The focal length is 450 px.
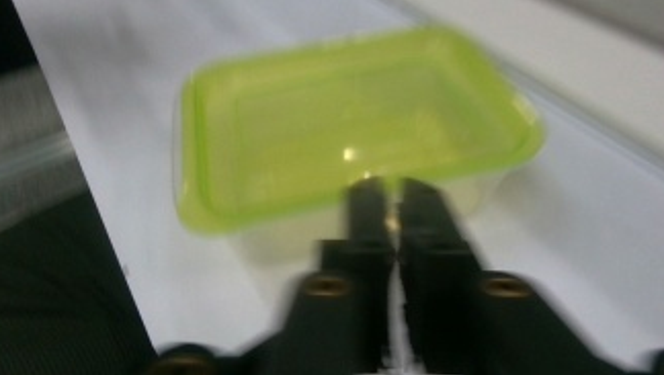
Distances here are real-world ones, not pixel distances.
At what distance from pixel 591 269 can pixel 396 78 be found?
0.456 feet

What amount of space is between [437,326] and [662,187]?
213 millimetres

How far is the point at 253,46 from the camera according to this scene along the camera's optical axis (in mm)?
335

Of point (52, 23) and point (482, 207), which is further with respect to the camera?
point (52, 23)

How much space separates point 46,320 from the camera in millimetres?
256

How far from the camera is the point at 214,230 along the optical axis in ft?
0.539

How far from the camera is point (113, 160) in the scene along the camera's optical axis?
0.863 feet

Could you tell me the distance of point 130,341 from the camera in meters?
0.250

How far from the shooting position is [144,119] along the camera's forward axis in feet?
0.941

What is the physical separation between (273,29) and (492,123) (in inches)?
8.14

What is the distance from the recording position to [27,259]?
284 millimetres

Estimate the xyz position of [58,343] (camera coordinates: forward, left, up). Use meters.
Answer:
(0.248, 0.151, -0.086)

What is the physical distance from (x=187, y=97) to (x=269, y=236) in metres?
0.078

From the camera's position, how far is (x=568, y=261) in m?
0.199

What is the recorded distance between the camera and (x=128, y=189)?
0.811 feet

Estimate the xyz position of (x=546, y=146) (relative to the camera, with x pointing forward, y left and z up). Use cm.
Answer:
(24.7, -12.1, 2.3)

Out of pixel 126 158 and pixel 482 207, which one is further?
pixel 126 158

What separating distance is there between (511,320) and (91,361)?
24.9cm

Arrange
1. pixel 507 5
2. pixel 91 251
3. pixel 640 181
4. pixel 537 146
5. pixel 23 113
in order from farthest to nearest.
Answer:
pixel 23 113, pixel 507 5, pixel 91 251, pixel 640 181, pixel 537 146

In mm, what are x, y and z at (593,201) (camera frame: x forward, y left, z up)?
(220, -132, -7)

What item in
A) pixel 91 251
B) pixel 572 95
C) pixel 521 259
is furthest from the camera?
pixel 91 251

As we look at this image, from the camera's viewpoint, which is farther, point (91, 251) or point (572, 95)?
point (91, 251)

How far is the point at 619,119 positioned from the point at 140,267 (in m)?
0.260
